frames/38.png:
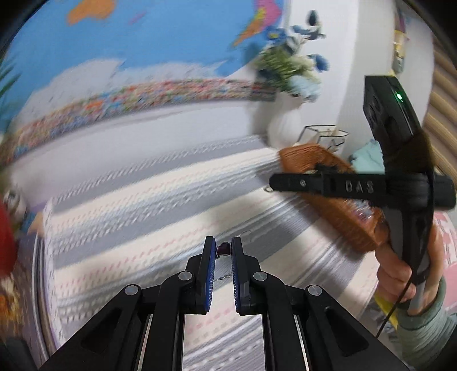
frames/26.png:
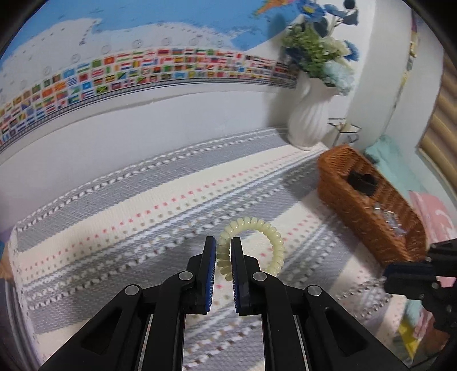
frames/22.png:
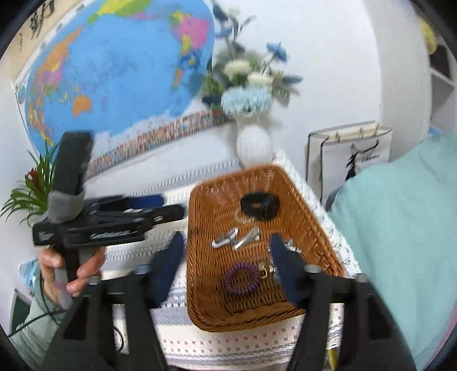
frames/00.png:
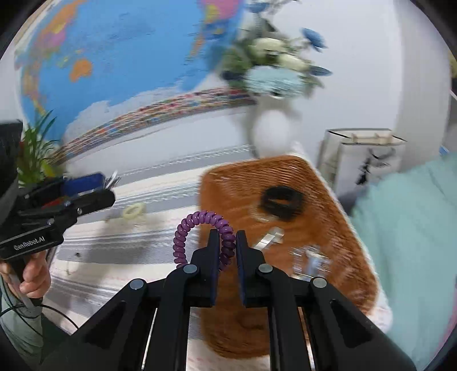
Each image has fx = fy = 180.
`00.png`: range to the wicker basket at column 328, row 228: 213 mm
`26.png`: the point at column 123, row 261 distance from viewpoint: 163 mm
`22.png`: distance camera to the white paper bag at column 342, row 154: 437 mm
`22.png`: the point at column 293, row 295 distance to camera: 69 mm
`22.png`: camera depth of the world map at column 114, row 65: 325 mm
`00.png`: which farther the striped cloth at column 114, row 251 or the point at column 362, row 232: the striped cloth at column 114, row 251
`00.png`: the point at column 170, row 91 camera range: 367 mm
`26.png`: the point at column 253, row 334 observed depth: 131 mm
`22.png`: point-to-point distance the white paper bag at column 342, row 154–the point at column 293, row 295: 508 mm
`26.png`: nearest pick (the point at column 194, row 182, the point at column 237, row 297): the point at column 237, row 297
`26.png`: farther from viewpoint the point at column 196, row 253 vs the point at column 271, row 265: the point at column 196, row 253
